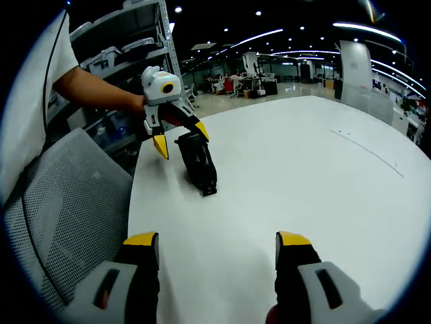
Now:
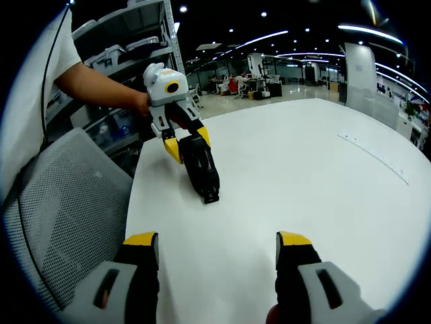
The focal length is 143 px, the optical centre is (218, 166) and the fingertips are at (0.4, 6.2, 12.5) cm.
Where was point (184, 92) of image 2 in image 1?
[178, 92]
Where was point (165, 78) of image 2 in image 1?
[161, 80]
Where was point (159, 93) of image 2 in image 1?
[156, 93]
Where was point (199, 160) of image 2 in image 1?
[197, 155]
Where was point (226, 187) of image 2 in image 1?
[224, 181]
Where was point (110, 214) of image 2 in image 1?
[111, 212]
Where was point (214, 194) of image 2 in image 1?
[212, 186]
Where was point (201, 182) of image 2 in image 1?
[199, 176]
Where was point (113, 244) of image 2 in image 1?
[115, 241]
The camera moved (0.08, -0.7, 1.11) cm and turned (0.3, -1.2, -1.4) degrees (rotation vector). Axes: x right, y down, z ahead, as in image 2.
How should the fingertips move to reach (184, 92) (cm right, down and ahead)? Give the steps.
Match in image 1: (178, 92)
Lens distortion: too large to triangulate
Depth by eye ≈ 24.2 cm
Right of the camera ≈ -6.5 cm
Down from the camera ≈ -14.4 cm
Offset = (right, down, depth) − fingertips = (-6.5, -14.4, 24.2) − (0.4, 6.2, 12.5) = (-6.9, -20.6, 11.7) cm
Between the fingers? no
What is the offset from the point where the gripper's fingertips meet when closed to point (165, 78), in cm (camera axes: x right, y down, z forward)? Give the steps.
Match in image 1: (161, 80)
Lens distortion: too large to triangulate
Depth by eye ≈ 20.2 cm
Right of the camera ≈ -9.2 cm
Down from the camera ≈ -15.4 cm
Offset = (right, down, depth) − fingertips = (-9.2, -15.4, 20.2) − (0.4, 6.2, 12.5) = (-9.6, -21.6, 7.7) cm
Between the fingers? no
